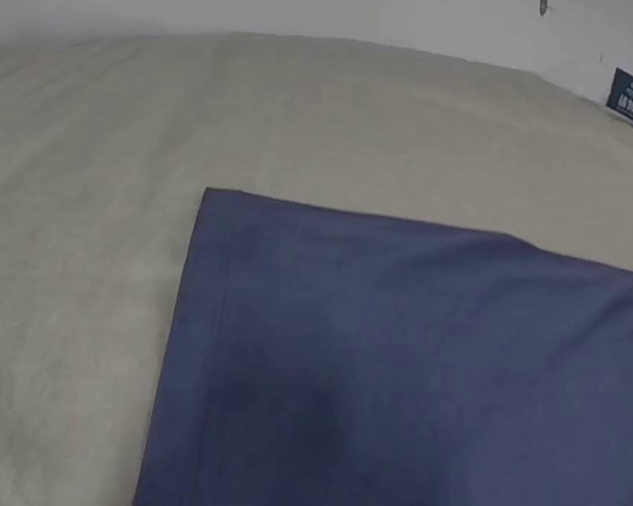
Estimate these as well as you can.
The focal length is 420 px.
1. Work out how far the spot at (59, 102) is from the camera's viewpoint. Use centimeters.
37.5 centimeters
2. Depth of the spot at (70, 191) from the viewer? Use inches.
9.2 inches
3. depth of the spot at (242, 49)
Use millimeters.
570 millimeters
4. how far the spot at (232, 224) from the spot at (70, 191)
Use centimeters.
11.5 centimeters
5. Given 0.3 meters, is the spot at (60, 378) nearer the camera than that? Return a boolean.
true
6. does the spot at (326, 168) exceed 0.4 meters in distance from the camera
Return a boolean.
false
